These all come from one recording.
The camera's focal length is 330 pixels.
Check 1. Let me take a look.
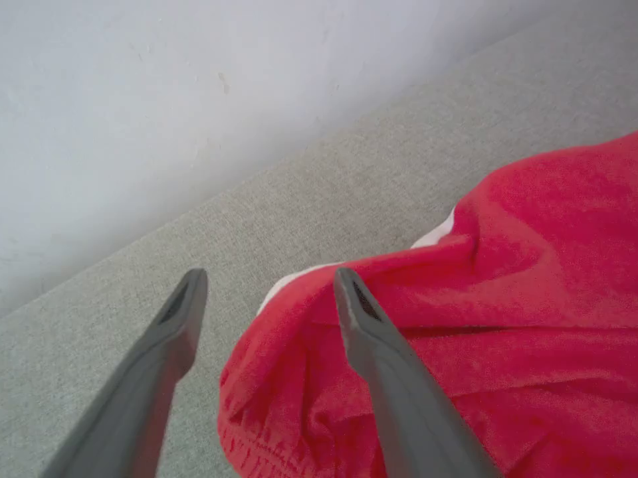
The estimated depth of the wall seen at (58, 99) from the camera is 206 mm.
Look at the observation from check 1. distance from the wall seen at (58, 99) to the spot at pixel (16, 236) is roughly 146 mm
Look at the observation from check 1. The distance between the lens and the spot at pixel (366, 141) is 252 mm.
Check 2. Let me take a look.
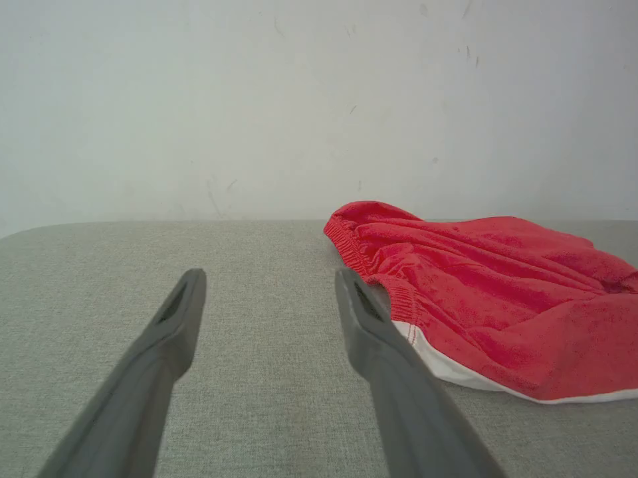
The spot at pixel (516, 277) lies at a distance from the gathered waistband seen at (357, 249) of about 140 mm.
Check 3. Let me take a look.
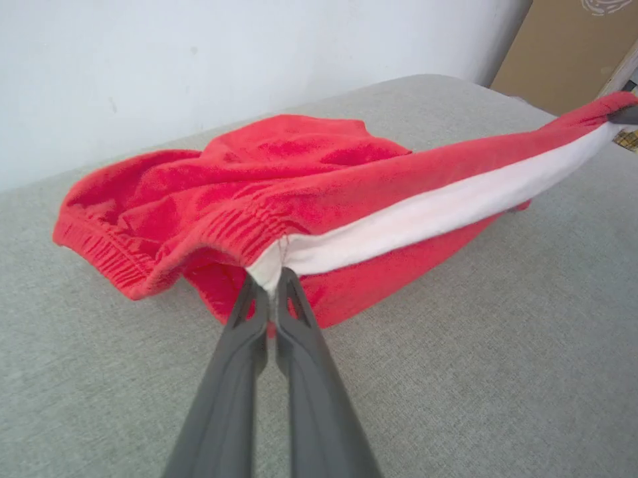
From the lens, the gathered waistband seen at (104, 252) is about 163 mm away.
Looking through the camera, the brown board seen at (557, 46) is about 910 mm away.
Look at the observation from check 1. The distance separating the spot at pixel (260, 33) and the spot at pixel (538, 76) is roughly 225 mm.
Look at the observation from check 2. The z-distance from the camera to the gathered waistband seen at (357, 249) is 324 mm.
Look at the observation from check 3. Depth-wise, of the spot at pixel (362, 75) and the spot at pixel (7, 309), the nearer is the spot at pixel (7, 309).
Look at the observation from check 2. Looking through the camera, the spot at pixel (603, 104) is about 578 mm away.
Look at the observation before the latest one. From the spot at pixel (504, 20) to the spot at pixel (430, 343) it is 511 mm.
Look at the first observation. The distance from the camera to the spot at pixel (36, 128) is 211 mm.
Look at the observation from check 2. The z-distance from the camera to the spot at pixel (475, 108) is 550 mm.
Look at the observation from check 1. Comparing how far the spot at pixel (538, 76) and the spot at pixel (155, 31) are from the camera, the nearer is the spot at pixel (155, 31).
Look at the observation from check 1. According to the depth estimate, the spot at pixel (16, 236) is 265 mm from the camera.
